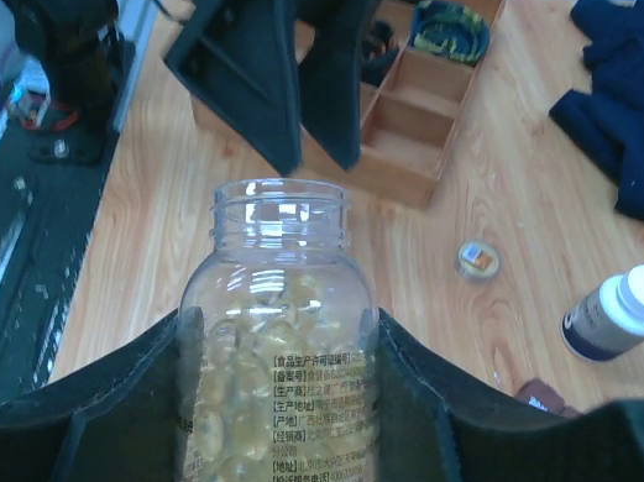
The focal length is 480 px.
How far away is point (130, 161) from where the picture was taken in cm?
48.0

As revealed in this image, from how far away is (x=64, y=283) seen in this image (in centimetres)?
39.8

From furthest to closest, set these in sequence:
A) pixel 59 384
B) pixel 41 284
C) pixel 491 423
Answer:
1. pixel 41 284
2. pixel 59 384
3. pixel 491 423

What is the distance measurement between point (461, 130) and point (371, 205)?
15.9 cm

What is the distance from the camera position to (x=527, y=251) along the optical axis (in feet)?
1.523

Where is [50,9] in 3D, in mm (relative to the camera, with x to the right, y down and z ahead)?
(-224, -191, 390)

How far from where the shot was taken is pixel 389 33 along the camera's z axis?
52.3 centimetres

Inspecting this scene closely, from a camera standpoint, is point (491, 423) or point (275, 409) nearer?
point (491, 423)

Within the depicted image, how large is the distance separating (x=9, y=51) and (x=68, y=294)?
13.59 inches

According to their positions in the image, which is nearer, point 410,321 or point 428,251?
point 410,321

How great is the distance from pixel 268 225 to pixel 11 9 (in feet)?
1.427

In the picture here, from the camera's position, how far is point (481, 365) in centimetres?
39.5

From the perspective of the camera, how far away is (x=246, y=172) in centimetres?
48.6

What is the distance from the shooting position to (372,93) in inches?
19.74

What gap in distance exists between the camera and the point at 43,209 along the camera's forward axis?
1.429 feet

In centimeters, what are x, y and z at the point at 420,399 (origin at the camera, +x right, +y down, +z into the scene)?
(1.6, 2.7, 8.0)

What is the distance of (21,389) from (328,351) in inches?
13.62

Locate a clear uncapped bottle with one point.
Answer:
[278,371]
